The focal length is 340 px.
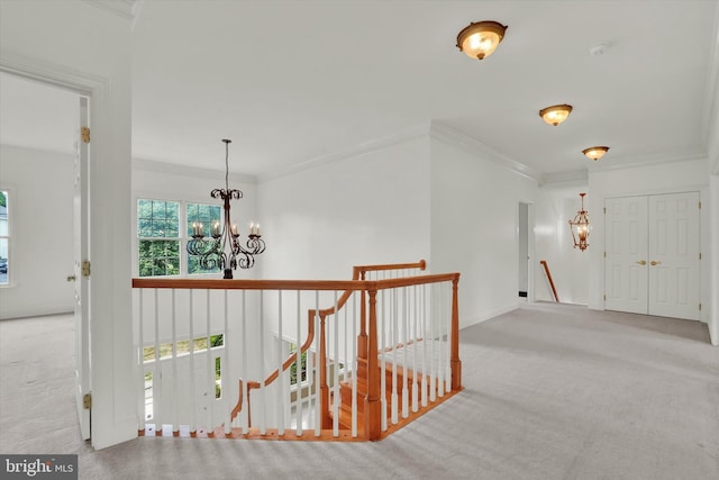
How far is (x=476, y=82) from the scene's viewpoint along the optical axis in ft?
10.4

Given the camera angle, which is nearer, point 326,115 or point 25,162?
point 326,115

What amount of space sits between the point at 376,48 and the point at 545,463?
2.95 m

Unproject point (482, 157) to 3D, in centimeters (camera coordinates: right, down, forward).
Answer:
(195, -130, 536)

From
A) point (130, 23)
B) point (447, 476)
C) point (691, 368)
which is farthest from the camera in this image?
point (691, 368)

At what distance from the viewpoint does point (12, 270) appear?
514 centimetres

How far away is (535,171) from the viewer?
682 cm

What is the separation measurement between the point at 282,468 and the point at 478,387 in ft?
5.82

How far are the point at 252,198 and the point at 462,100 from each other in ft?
17.4

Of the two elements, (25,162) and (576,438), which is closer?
(576,438)

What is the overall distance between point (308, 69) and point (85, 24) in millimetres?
1527

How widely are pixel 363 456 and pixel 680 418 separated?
2.24 metres

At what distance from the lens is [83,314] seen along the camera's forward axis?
2.02 metres

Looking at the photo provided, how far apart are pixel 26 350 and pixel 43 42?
11.5 ft

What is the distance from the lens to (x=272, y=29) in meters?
2.38

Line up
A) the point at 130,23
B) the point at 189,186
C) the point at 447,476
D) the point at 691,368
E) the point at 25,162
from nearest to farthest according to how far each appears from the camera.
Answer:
the point at 447,476, the point at 130,23, the point at 691,368, the point at 25,162, the point at 189,186

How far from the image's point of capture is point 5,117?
4.00 meters

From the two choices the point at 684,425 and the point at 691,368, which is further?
the point at 691,368

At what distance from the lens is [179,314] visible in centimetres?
635

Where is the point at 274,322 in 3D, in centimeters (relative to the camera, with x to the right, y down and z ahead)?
(-178, 172, 707)

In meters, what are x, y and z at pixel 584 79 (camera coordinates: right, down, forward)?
(2.05, -1.46, 3.06)

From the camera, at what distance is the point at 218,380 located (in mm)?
8102

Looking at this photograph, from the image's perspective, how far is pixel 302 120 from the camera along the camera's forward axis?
4.18 metres
